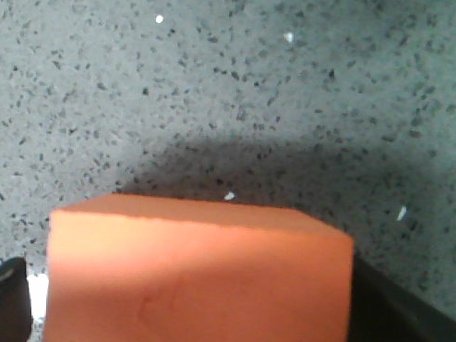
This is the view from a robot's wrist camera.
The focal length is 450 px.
Current distance from fingertips to the rough orange foam cube @ <180, 297>? In mm, please. Leave out the unit. 26
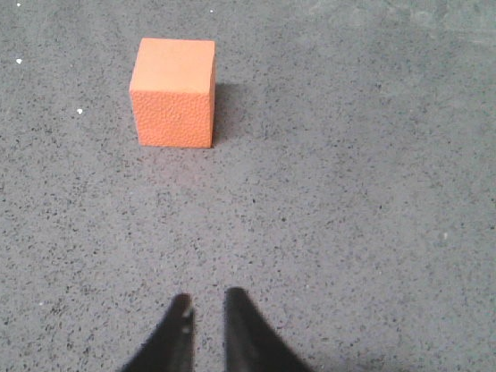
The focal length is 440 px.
Current distance from fingertips to the rough orange foam cube @ <172, 82>? In mm, please. Leave out the unit. 242
